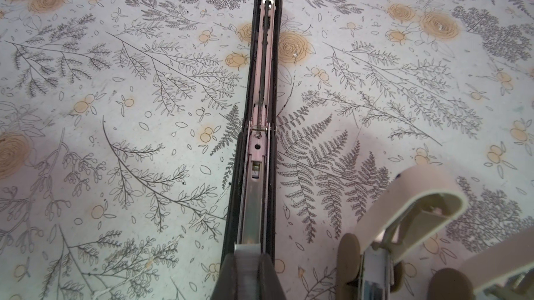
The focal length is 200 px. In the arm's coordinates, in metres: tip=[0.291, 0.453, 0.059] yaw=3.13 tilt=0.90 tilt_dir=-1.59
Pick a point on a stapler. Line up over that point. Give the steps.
Stapler: at (480, 296)
Where the gripper would land: (246, 266)
Error right in the image ≈ 0.126 m
Error up in the image ≈ -0.016 m
Image right, in the arm's axes = (cos(yaw), sin(yaw)) = (cos(3.13), sin(3.13)) = (-1.000, 0.012)
Image up, in the arm's axes = (-sin(yaw), cos(yaw)) = (-0.012, -1.000)
Move = error right · image right + error up · image up = 0.126 · (-1.000, 0.012) + (-0.016) · (-0.012, -1.000) = (-0.126, 0.018) m
Goal = tip + move = (0.291, 0.453) + (-0.126, 0.018) = (0.165, 0.471) m
Distance to move = √((-0.126)² + 0.018²) = 0.127 m
Lined up already (within 0.02 m)? 0.127 ≥ 0.02, so no
